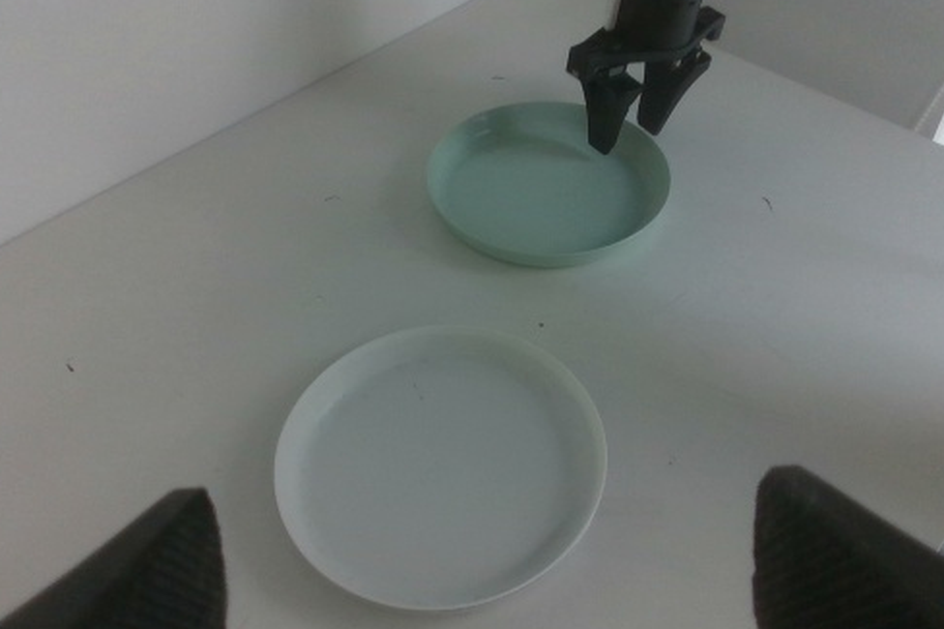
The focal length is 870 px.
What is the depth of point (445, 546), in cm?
47.9
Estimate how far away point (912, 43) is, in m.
0.835
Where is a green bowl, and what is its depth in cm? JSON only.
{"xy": [548, 182], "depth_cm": 71.0}
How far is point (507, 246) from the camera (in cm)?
66.0
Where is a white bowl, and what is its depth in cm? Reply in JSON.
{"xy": [436, 467], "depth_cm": 51.5}
